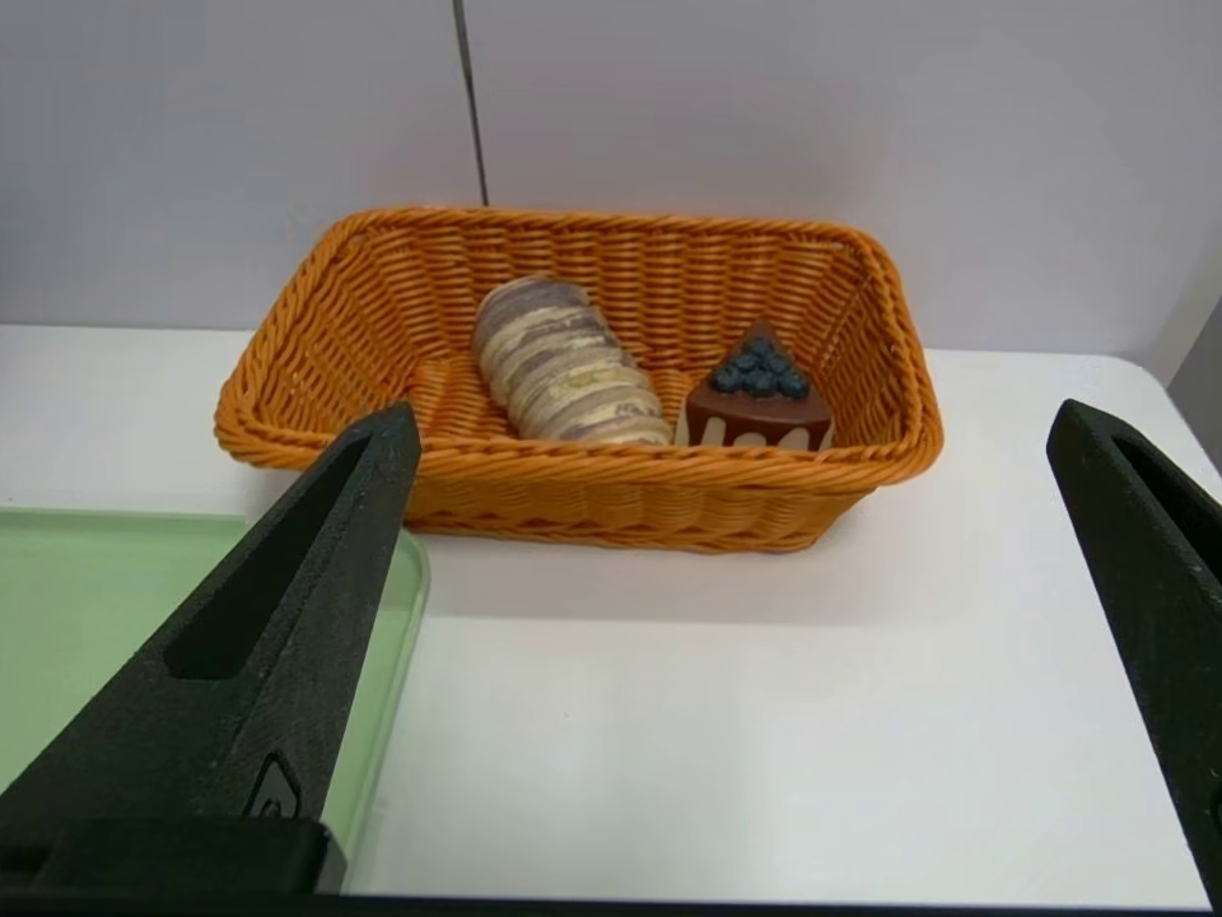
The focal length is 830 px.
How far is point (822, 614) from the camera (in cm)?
37.4
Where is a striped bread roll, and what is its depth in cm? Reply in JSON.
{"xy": [564, 363], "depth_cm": 40.2}
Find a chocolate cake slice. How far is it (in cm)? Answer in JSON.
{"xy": [759, 401], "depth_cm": 38.4}
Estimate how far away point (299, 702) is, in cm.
7.8
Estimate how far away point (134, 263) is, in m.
0.49
